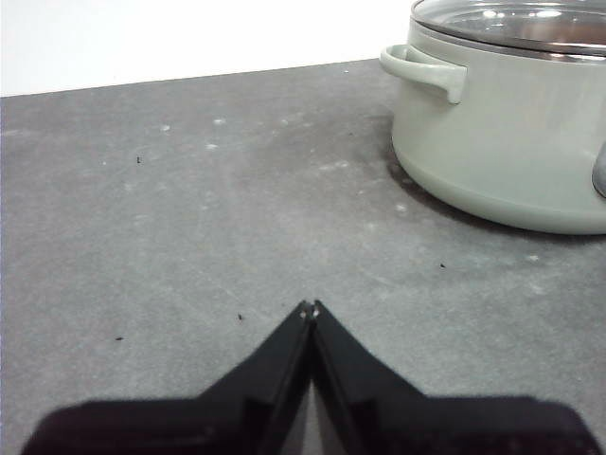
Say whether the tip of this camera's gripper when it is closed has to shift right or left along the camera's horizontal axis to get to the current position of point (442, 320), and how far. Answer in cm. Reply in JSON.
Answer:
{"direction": "right", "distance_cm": 8.2}

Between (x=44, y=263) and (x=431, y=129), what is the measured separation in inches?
11.90

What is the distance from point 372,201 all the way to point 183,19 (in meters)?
0.459

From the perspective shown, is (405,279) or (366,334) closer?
(366,334)

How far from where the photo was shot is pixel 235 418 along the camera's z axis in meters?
0.054

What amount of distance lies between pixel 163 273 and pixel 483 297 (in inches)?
8.62

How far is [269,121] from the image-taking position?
1.728 ft

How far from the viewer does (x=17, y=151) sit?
1.537ft

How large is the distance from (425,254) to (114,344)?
0.711 ft

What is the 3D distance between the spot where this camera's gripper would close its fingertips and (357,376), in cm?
4.9

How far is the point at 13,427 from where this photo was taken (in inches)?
8.45

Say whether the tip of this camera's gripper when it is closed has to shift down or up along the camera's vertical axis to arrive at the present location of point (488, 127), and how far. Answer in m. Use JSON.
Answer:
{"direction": "up", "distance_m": 0.094}

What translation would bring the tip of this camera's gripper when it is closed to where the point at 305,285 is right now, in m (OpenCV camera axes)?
(-0.003, 0.012, 0.161)

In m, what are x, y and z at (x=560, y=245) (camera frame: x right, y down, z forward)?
(0.186, 0.013, 0.323)

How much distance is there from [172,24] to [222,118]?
216 mm

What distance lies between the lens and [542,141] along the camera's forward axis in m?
0.274

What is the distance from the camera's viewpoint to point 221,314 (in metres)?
0.274

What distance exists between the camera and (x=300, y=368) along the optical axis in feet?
0.342

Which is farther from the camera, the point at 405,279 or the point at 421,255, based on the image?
the point at 421,255

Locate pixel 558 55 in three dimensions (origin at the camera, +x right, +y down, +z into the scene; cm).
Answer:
(14.3, -10.0, 24.9)

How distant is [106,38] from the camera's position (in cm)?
62.5

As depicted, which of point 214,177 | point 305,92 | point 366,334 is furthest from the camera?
point 305,92

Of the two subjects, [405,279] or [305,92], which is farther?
[305,92]

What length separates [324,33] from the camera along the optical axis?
2.345 feet

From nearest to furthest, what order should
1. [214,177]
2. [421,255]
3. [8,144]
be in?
[421,255] → [214,177] → [8,144]

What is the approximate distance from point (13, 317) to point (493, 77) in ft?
1.116

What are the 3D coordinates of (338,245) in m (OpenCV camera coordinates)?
(0.022, 0.014, 0.327)
